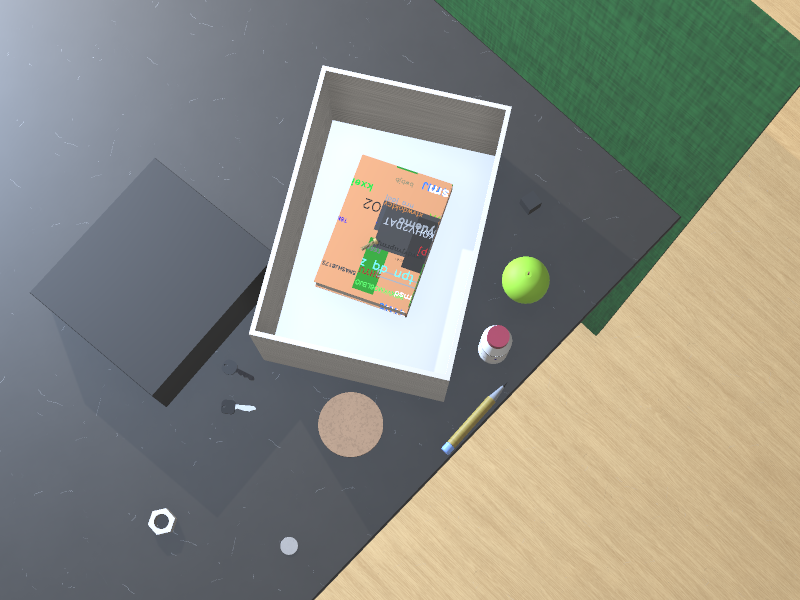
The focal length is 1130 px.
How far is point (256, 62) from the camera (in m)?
1.70
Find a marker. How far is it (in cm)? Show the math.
Pixel: (472, 421)
Endpoints: (444, 451), (506, 382)
Apparent size = sqrt((506 - 444)^2 + (451 - 382)^2) = 93 px
Physical size: about 13.0 cm
Distance = focal length * physical size / apparent size = 1130 * 13.0 / 93 = 158.0 cm
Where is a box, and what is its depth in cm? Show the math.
Pixel: (157, 281)
Endpoints: (99, 350), (218, 209)
Apparent size = sqrt((218 - 99)^2 + (350 - 209)^2) = 185 px
Physical size: about 24.8 cm
Distance = focal length * physical size / apparent size = 1130 * 24.8 / 185 = 151.5 cm
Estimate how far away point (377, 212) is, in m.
1.61
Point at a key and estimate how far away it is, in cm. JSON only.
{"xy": [233, 407], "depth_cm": 156.8}
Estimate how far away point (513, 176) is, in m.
1.66
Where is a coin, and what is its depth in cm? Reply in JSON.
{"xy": [289, 546], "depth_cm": 152.4}
